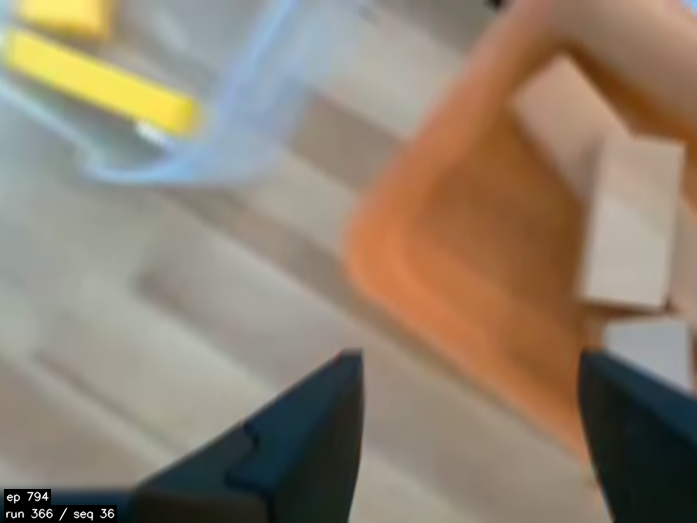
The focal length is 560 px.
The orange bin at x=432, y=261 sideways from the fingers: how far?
8 mm left
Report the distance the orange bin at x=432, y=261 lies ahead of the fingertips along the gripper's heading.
129 mm
